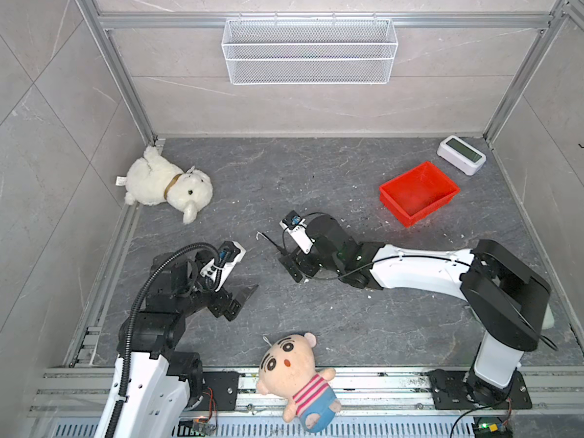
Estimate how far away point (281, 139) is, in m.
1.233
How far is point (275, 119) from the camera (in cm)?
123.1
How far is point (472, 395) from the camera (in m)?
0.719
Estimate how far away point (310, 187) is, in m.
1.101
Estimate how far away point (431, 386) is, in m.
0.752
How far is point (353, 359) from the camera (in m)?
0.796
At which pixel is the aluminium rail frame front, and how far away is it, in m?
(375, 404), 0.741 m
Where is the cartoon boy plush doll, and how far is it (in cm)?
(288, 369), 69.6 cm
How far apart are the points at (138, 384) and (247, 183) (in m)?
0.671
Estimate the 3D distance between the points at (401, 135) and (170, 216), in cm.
81.1
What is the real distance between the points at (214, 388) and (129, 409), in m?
0.320
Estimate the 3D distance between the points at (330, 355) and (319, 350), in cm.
2.5
